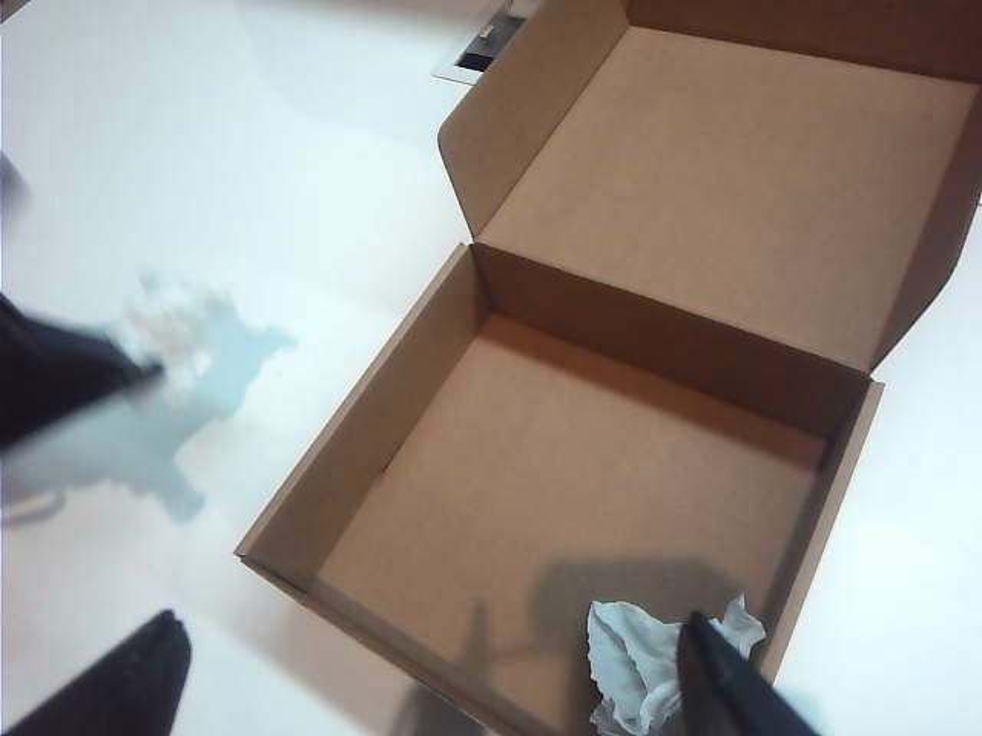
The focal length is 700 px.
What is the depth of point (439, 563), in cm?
33.4
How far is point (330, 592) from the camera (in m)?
0.337
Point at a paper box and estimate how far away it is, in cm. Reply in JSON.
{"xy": [619, 405], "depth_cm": 35.8}
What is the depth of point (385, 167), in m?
0.487
